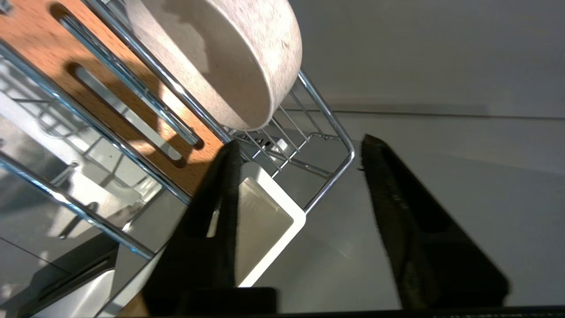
* **the spot at (x=162, y=105) distance to camera:** 18.5 cm
* **farthest of the spot at (x=279, y=214) and the spot at (x=92, y=247):** the spot at (x=92, y=247)
* **the spot at (x=89, y=87)–the spot at (x=255, y=270) distance:** 17.2 cm
* **the spot at (x=92, y=296) distance from viewpoint:** 50.2 cm
* **the spot at (x=89, y=87) camera range:** 16.8 cm
* **deeper of the spot at (x=255, y=270) and the spot at (x=82, y=235):** the spot at (x=82, y=235)
* **direct distance the spot at (x=92, y=247)–the spot at (x=82, y=235):** 3.8 cm
